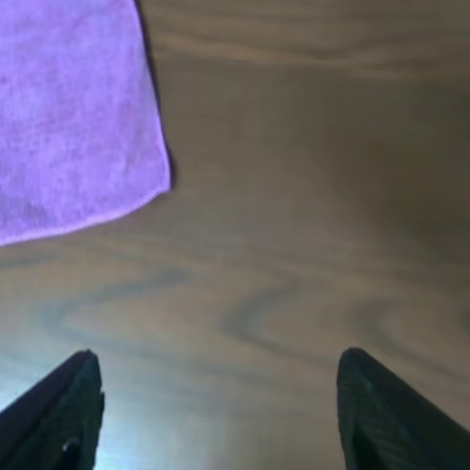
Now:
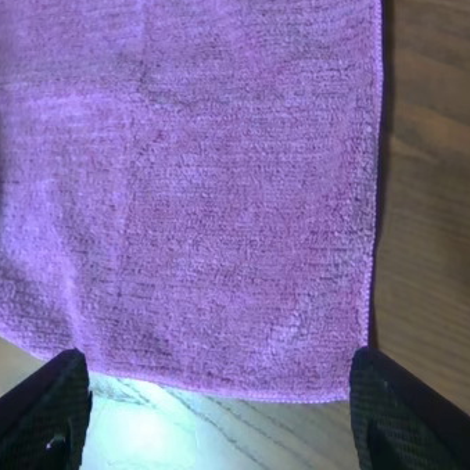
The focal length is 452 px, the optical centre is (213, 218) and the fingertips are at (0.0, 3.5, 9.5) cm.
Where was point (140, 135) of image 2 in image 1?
out of view
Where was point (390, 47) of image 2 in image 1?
[139, 3]
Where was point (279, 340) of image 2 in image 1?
[117, 176]
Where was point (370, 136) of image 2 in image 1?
[139, 50]
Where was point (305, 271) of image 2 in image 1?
[122, 131]
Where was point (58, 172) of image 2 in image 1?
out of view
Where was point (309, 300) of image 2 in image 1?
[129, 147]
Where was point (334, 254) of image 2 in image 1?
[137, 118]
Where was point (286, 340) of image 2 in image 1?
[121, 175]
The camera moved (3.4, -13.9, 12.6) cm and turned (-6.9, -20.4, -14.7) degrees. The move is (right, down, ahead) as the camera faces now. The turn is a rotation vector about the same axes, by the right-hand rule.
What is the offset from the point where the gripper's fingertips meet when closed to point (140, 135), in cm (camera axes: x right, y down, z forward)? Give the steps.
Match in image 1: out of view, so can't triangulate
Estimated depth ≈ 27.7 cm
Right of the camera = (x - centre x) · depth / focal length = (140 - 213) · 27.7 / 452 = -4.5 cm
Down from the camera = (y - centre y) · depth / focal length = (135 - 218) · 27.7 / 452 = -5.1 cm
From the fingertips = (right, down, depth) - fingertips = (-4.5, -5.1, 27.7) - (0.0, 3.5, 9.5) = (-4.5, -8.6, 18.2) cm
Between the fingers? no
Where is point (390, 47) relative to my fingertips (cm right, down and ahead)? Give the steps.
Match in image 1: (139, 3)
Lens distortion: small
With the camera's turn undone = (139, 3) rotated by (6.9, 20.4, 14.7) degrees = (372, -67)
Disparity in y = -67 - 47 = -114 px
Pixels from centre = -67 - 218 = -285 px
Depth = (focal length · move down - pixels from centre · move ahead) / disparity = (452 · (-13.9) - (-285) · 12.6) / (-114) = (-6282.8 - (-3591)) / (-114) = -2691.8 / (-114) = 23.6 cm
Right of the camera = (x - centre x) · depth / focal length = (390 - 213) · 23.6 / 452 = 9.2 cm
Down from the camera = (y - centre y) · depth / focal length = (47 - 218) · 23.6 / 452 = -8.9 cm
From the fingertips = (right, down, depth) - fingertips = (9.2, -8.9, 23.6) - (0.0, 3.5, 9.5) = (9.2, -12.4, 14.1) cm
Between the fingers? no
